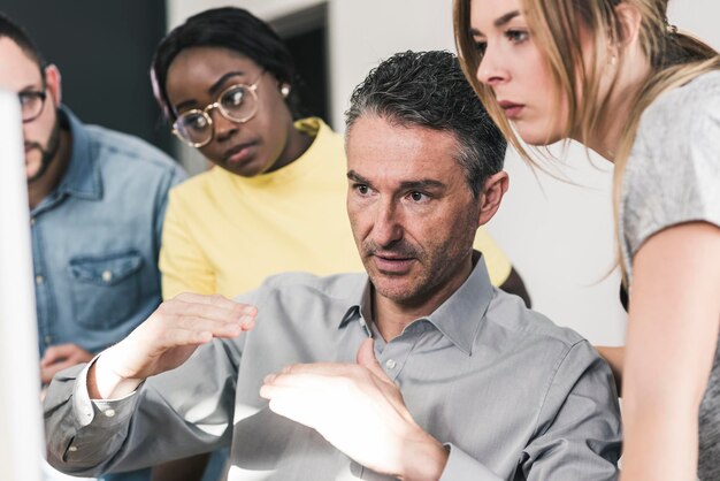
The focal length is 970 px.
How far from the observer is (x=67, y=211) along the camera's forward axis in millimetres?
1338

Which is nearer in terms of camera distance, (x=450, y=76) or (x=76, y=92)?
(x=450, y=76)

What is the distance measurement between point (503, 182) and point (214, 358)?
360 mm

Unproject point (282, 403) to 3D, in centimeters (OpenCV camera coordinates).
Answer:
(-7, 14, 82)

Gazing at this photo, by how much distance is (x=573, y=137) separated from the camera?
781 mm

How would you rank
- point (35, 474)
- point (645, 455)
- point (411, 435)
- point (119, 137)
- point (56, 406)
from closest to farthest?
1. point (35, 474)
2. point (645, 455)
3. point (411, 435)
4. point (56, 406)
5. point (119, 137)

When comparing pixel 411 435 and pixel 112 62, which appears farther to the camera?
pixel 112 62

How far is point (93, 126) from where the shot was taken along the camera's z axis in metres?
1.46

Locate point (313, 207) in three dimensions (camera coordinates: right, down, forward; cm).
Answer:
(-5, -4, 112)

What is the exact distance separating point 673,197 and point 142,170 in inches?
35.4

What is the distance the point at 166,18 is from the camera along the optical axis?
1367 millimetres

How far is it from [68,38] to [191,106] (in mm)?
391

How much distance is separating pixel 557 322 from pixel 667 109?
0.39m

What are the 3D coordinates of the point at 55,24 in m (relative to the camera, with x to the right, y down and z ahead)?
(-0.45, -0.32, 1.45)

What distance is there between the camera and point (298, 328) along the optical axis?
1.03 m

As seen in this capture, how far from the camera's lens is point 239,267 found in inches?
46.1

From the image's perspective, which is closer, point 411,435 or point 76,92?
point 411,435

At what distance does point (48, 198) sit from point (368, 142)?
0.59 metres

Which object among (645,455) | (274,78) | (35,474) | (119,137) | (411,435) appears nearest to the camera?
(35,474)

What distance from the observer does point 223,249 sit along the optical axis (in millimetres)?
1187

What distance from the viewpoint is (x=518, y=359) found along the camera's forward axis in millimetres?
910

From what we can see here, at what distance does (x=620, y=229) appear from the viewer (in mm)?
667

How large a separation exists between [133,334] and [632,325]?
1.53ft
